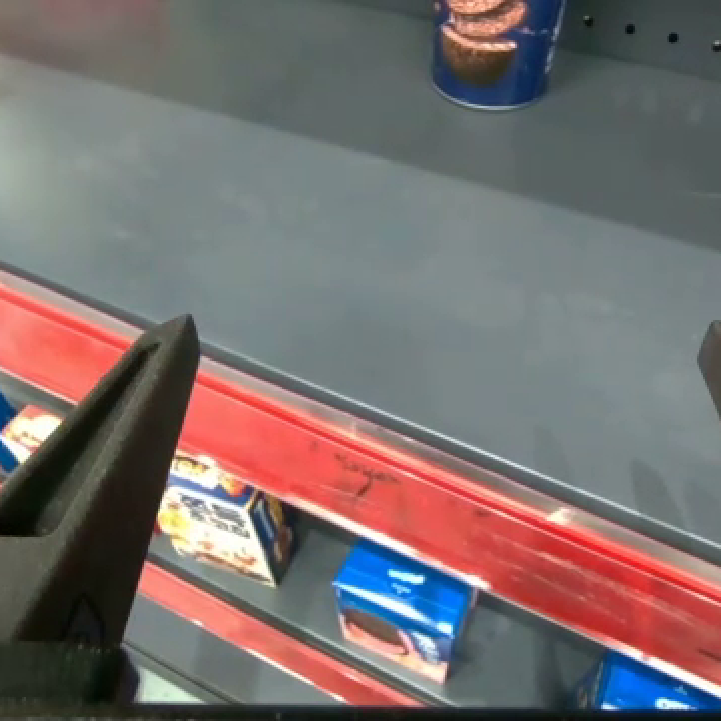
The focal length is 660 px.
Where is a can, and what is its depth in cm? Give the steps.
Position in the image: (497, 33)
Opposite edges: (435, 55), (551, 55)
Size in the image = 551 − 435 = 116 px
Actual size ≈ 6.7 cm
Distance = focal length × actual size / size in the image = 660 × 6.7 / 116 = 38.1 cm
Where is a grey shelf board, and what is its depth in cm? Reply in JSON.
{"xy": [207, 159], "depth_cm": 36.2}
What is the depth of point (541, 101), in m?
0.401
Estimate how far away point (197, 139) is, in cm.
37.4
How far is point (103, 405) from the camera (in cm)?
9.6
